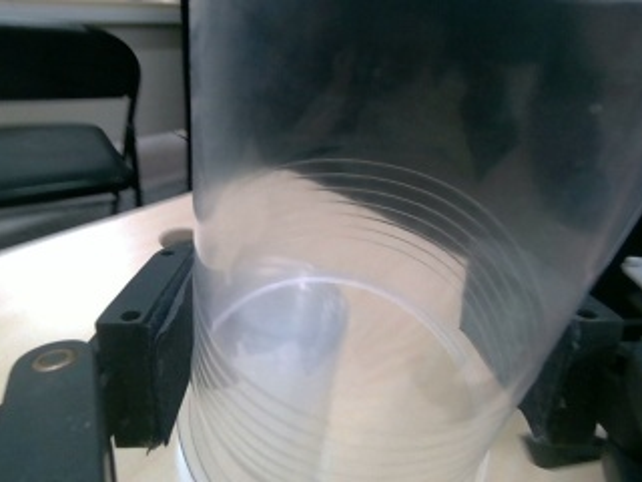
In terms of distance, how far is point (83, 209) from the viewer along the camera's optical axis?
1462mm

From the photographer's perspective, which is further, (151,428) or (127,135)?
(127,135)

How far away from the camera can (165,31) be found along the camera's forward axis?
1.554 meters

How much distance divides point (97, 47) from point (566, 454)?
105.8 cm

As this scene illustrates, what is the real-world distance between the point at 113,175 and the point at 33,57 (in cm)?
31.2

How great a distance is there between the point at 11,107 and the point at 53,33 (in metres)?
0.517

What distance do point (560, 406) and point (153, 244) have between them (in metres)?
0.453

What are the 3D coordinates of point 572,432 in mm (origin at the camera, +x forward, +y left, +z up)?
(77, -43, -33)

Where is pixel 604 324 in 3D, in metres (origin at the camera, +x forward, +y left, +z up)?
(0.072, -0.045, -0.013)

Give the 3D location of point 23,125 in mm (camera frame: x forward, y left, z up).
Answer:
(1170, 840, 325)

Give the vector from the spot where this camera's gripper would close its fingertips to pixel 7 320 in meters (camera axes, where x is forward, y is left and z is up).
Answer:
(0.229, 0.263, -0.058)

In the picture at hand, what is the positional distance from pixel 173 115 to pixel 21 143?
746mm

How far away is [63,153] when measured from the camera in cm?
107.9

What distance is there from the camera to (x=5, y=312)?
351 millimetres

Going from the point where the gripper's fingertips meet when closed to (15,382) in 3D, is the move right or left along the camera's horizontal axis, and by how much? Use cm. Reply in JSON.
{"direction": "left", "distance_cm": 4.5}

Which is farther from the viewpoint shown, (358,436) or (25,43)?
(25,43)

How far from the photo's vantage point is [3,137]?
1.089m

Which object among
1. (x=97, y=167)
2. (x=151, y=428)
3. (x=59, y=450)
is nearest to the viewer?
(x=59, y=450)

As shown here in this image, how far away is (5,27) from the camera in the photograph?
788 millimetres

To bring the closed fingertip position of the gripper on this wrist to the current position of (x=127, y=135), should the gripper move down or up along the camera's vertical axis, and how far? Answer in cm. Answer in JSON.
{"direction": "up", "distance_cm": 28.3}

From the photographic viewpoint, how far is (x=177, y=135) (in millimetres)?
1819

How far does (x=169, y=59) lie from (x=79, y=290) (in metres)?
1.481

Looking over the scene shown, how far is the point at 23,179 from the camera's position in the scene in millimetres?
949

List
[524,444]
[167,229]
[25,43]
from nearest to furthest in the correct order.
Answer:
[524,444]
[167,229]
[25,43]

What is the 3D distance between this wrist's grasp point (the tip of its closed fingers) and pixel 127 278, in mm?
356

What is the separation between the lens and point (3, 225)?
4.347ft
